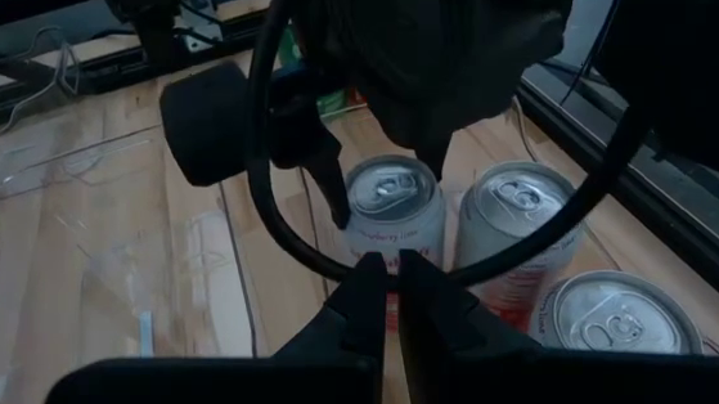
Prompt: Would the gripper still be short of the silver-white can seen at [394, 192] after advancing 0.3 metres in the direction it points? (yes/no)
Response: No

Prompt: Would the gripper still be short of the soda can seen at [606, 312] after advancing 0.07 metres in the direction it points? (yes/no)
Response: No

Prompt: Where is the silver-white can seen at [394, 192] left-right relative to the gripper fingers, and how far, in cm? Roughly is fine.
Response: 2 centimetres right

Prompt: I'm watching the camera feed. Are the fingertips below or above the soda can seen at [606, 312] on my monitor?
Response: Above

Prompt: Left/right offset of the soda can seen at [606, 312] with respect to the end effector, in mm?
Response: 107 millimetres right

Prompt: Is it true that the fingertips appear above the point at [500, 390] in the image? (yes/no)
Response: Yes

